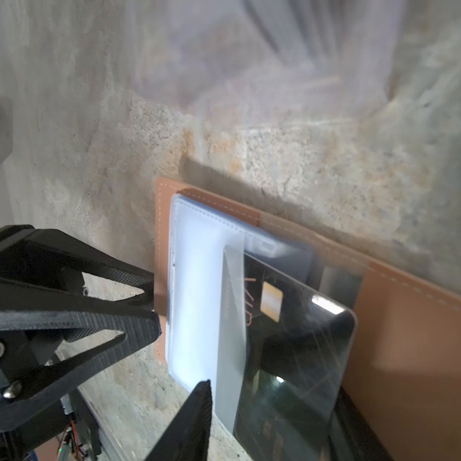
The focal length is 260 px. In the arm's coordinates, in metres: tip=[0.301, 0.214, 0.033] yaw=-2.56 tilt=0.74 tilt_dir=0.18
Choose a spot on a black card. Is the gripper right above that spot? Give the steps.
Black card: pixel (294, 339)
Where the gripper would land: (263, 396)
Offset right in the picture ≈ 0.011 m
Offset up in the picture ≈ 0.025 m
Picture right, in the arm's axes = (cos(yaw), sin(yaw)) = (cos(-2.56), sin(-2.56)) = (-0.836, -0.549)
Picture up, in the arm's axes = (-sin(yaw), cos(yaw)) = (0.549, -0.836)
Move = offset right × picture right + offset up × picture up = 0.011 × (-0.836, -0.549) + 0.025 × (0.549, -0.836) = (0.005, -0.027) m
Goal = tip + move = (0.301, 0.214) + (0.005, -0.027) = (0.306, 0.187) m
Distance to move = √(0.005² + (-0.027)²) = 0.027 m
Lined up (within 0.02 m)? 0.027 ≥ 0.02, so no
